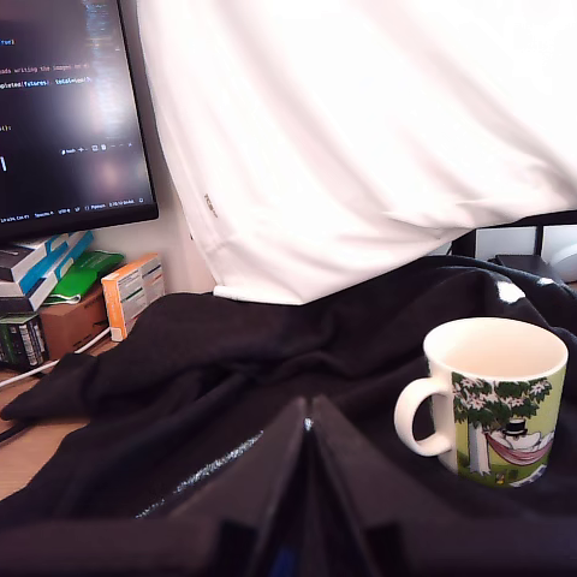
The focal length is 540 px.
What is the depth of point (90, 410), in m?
0.442
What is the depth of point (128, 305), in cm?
56.6
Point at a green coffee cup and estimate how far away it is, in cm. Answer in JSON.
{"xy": [495, 398], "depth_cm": 30.4}
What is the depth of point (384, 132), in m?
0.437
